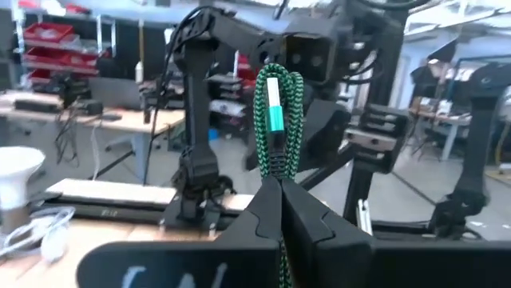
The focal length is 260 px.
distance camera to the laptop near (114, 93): 204.9 cm.
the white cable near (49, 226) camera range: 48.0 cm.
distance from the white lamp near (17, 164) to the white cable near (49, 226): 13.0 cm.
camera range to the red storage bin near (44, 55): 388.4 cm.
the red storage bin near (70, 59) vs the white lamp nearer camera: The white lamp.
